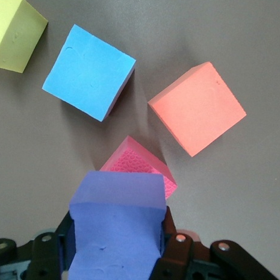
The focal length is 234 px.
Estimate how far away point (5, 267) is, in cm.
10.1
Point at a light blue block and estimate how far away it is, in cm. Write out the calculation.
Position in the image: (89, 71)
Edge pixels: (57, 56), (120, 91)
Size in the image = sqrt((120 - 57)^2 + (91 - 56)^2) = 72 px
True size ≈ 6.0 cm
Distance from the camera = focal length * true size / size in the image = 234 * 6.0 / 72 = 19.5 cm
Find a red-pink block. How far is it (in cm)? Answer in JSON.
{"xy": [141, 166], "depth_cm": 21.1}
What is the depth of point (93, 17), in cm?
24.6
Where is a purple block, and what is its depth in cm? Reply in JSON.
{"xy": [117, 222], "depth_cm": 13.4}
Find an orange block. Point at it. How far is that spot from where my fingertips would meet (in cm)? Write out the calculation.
Where the fingertips would meet: at (119, 226), depth ≈ 16.4 cm
Orange block: at (197, 107), depth ≈ 20.4 cm
Ahead = object depth - fingertip depth = 20.4 - 16.4 = 4.0 cm
Right of the fingertips ≈ 6.6 cm
Down from the fingertips ≈ -8.9 cm
Total distance = sqrt(ahead^2 + right^2 + down^2) = sqrt(4.0^2 + 6.6^2 + (-8.9)^2) = 11.8 cm
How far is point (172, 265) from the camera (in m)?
0.088
